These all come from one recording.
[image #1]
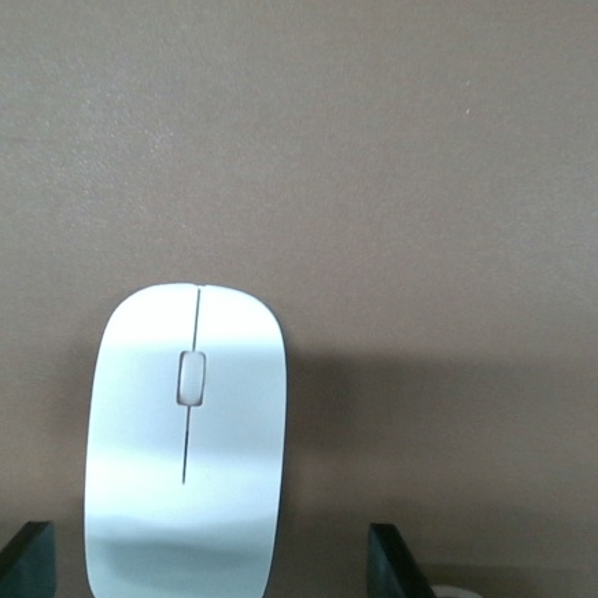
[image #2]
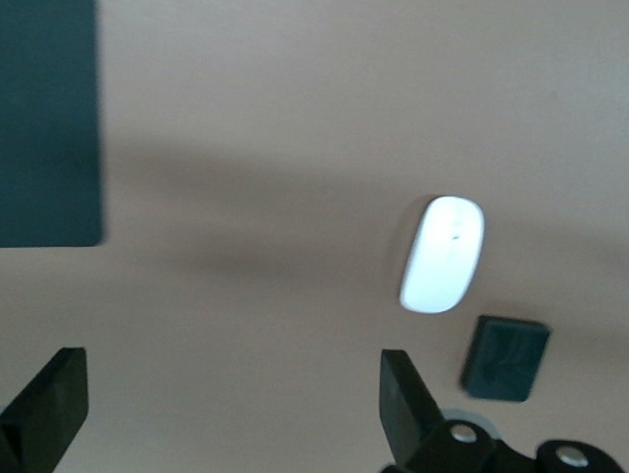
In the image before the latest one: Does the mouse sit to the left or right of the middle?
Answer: left
